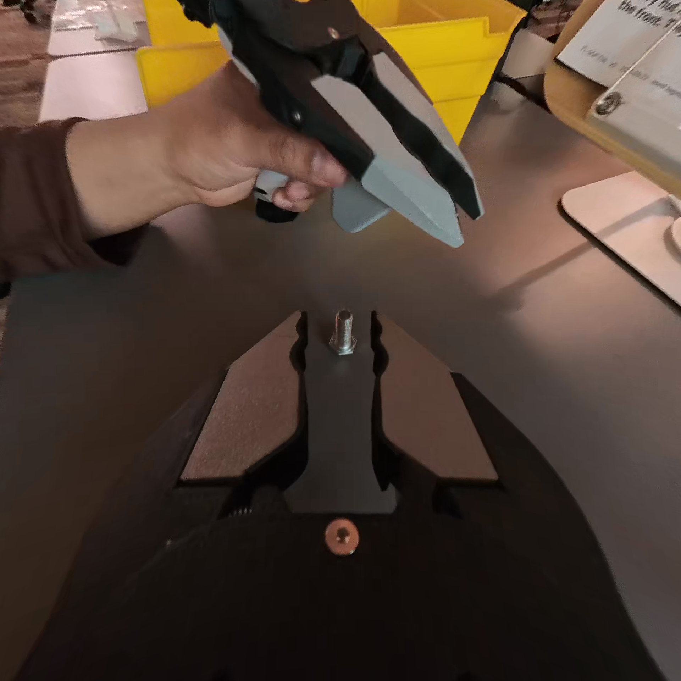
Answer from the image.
In camera coordinates, the spot at (104, 90) has a depth of 36.4cm.
The depth of the spot at (47, 418) is 16.6cm.
Going straight from the spot at (85, 252) to the spot at (660, 331) covers 40.9cm.
The spot at (9, 120) is at a depth of 174.0cm.
The spot at (9, 120) lies at a distance from the spot at (104, 90) of about 242.5cm.
